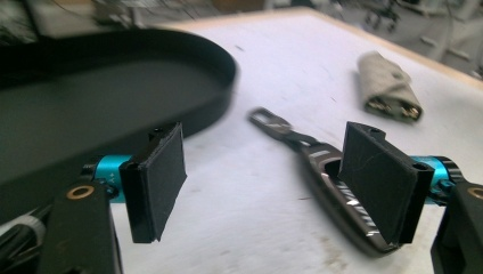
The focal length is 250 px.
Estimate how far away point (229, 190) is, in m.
0.175
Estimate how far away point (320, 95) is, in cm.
29.1
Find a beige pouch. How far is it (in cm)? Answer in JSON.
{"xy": [390, 98], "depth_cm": 26.6}
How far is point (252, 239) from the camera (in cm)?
15.2
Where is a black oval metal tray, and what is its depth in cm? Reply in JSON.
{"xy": [95, 88], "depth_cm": 23.2}
